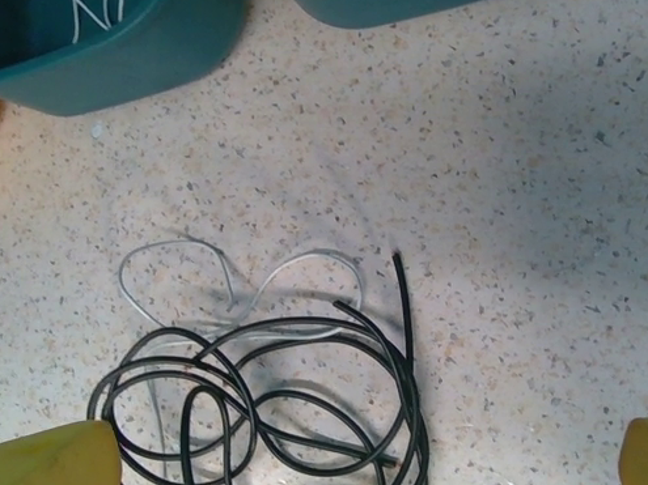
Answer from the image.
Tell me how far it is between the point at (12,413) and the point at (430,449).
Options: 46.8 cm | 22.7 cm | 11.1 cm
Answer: 22.7 cm
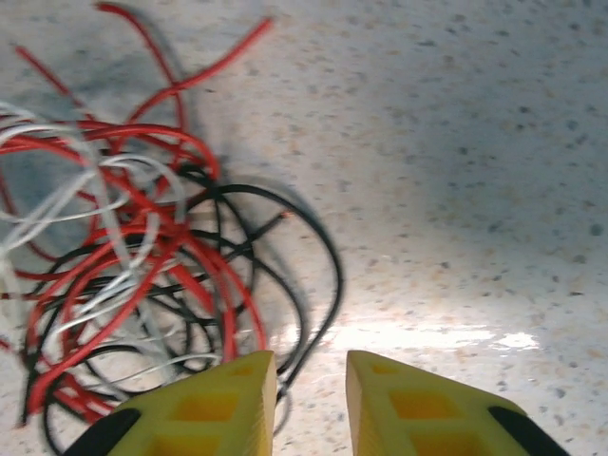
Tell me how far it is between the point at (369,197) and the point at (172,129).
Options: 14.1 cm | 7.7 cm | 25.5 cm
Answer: 7.7 cm
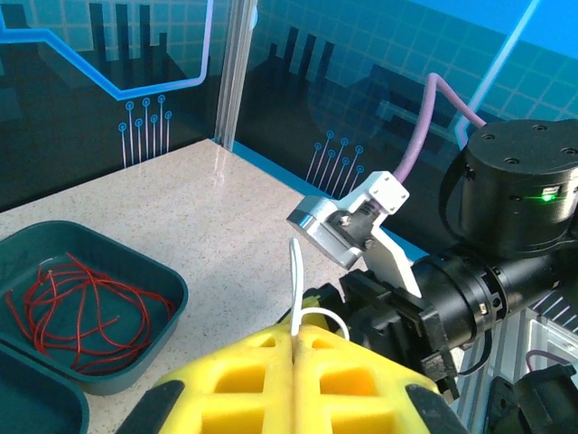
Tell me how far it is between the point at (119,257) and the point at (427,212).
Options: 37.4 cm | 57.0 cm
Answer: 57.0 cm
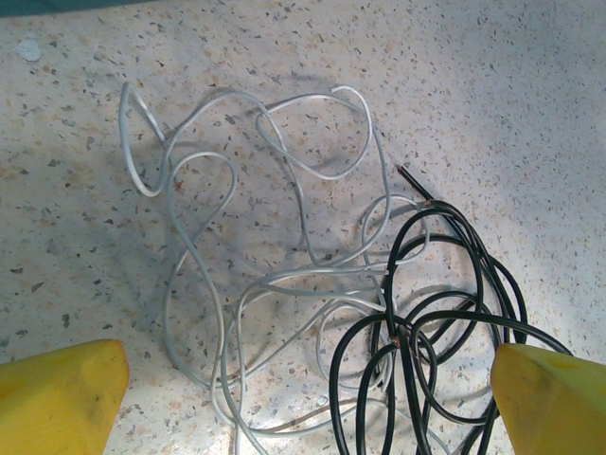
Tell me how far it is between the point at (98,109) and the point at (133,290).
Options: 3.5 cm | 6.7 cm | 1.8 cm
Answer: 6.7 cm
